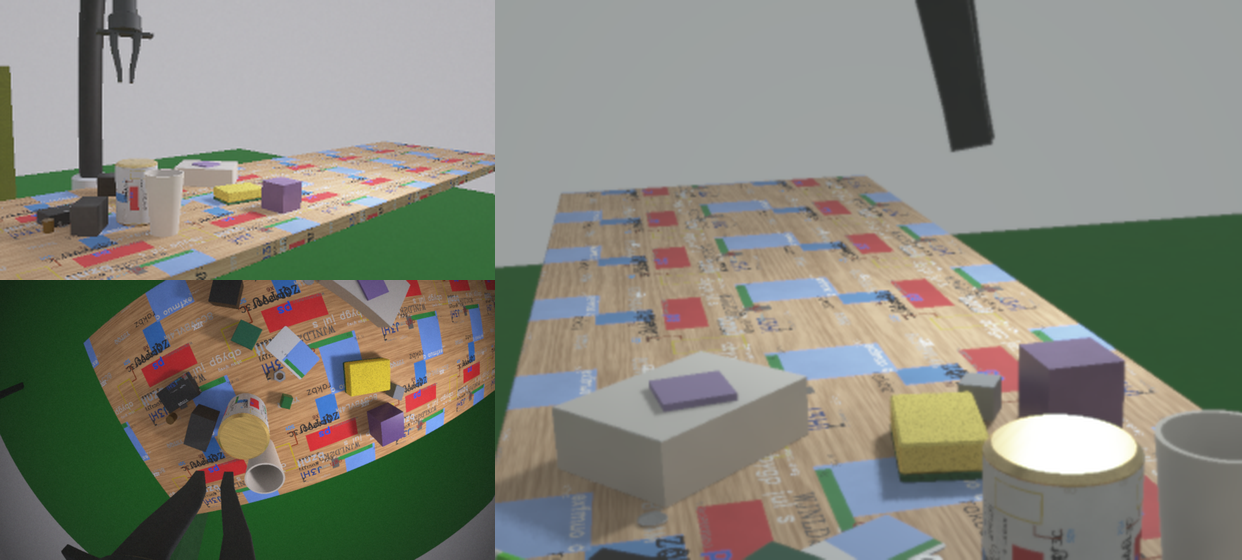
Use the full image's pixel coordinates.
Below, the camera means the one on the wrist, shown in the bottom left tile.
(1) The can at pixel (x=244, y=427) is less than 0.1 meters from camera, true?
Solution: no
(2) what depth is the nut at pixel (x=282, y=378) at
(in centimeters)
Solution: 34.5 centimeters
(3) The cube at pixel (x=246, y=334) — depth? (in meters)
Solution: 0.291 meters
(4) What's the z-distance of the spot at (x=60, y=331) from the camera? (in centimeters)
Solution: 105.2 centimeters
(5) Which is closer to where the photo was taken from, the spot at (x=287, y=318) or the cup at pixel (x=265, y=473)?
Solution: the spot at (x=287, y=318)
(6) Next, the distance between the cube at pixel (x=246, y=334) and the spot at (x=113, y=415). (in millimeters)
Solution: 1469 millimeters
